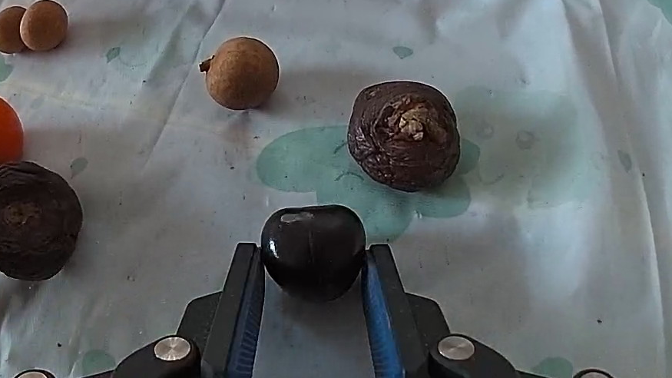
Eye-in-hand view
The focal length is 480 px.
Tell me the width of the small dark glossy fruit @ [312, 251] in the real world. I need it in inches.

1.0 inches.

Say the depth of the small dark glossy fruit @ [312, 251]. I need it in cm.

11.2 centimetres.

